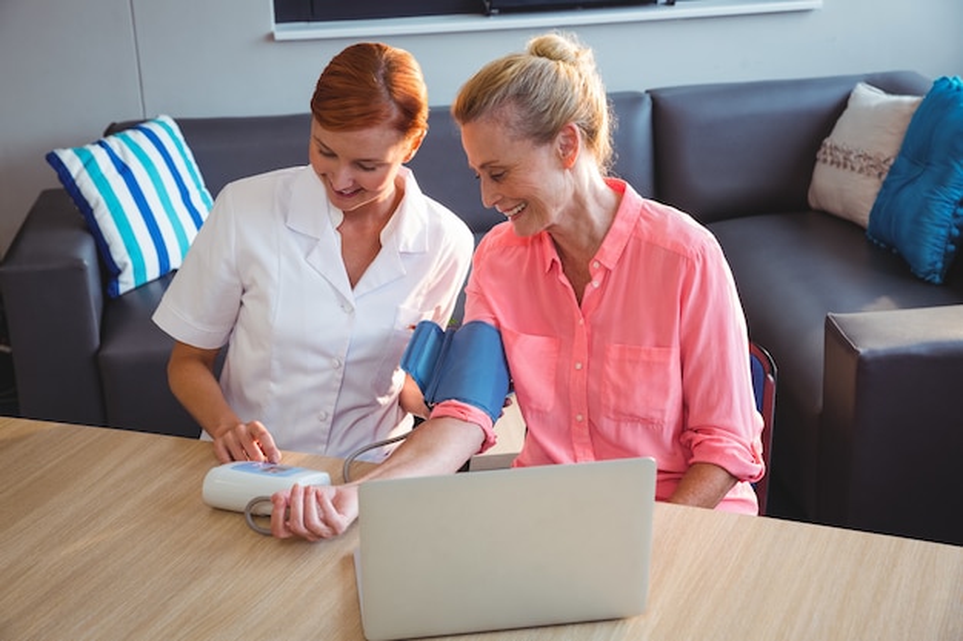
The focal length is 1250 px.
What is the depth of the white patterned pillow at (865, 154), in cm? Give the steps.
Endpoints: (884, 91), (831, 214)
Physical size ≈ 34.6 cm
Size in the image = √((884 − 831)² + (214 − 91)²) = 134 px
Distance = focal length × physical size ÷ size in the image = 1250 × 34.6 ÷ 134 = 322.8 cm
